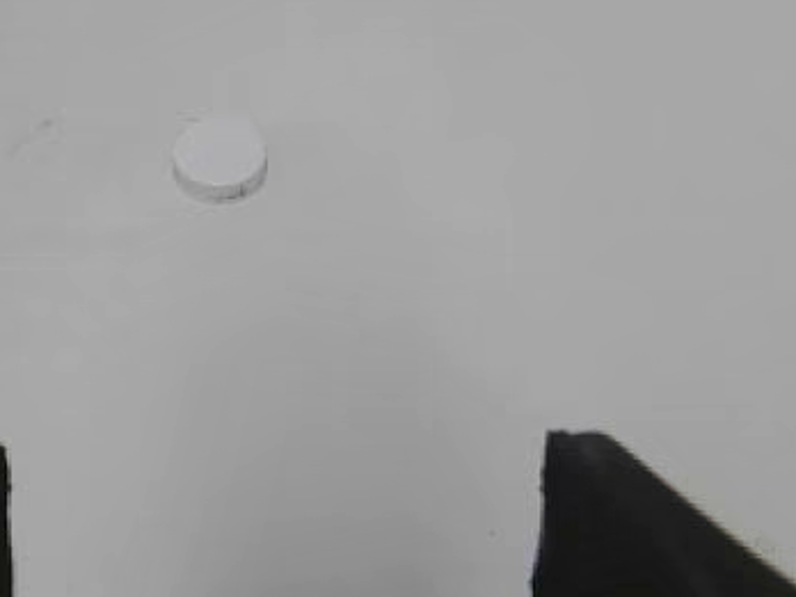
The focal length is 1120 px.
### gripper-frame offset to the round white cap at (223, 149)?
0.7in to the left, 2.8in down, 14.0in forward

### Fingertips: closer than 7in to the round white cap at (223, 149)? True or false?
False

